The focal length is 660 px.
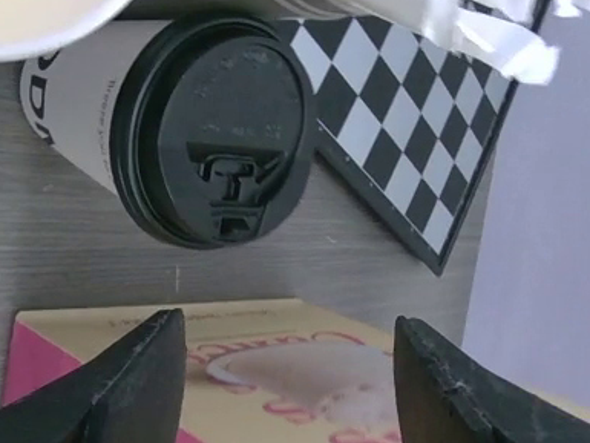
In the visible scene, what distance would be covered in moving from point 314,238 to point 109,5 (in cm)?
36.3

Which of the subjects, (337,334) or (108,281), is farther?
(337,334)

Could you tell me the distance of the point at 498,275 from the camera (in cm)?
69.0

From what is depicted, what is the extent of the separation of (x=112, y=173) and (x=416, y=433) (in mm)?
155

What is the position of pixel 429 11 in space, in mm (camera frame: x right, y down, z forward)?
(34, -53, 169)

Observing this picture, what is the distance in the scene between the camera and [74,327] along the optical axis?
0.320 meters

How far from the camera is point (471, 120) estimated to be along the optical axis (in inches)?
22.53

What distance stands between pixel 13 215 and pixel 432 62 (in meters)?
0.335

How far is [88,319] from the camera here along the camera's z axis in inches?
13.19

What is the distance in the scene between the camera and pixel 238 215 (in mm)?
249

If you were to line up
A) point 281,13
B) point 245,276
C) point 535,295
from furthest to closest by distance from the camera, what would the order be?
point 535,295, point 245,276, point 281,13

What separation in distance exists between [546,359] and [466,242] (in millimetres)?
145

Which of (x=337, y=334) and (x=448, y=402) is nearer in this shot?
(x=448, y=402)

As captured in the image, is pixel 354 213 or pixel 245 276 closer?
pixel 245 276

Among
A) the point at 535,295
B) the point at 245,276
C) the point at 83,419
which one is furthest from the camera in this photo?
the point at 535,295

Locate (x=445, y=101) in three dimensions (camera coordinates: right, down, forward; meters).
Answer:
(0.121, -0.095, 0.536)

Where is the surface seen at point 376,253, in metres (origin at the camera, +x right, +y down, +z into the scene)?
(0.066, 0.027, 0.535)

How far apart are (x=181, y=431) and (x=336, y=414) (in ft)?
0.208

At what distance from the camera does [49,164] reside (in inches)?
12.59

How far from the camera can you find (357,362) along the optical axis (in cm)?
33.7

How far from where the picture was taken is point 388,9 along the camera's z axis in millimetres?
183

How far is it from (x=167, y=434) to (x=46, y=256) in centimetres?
22.1

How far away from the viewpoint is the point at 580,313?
0.634m
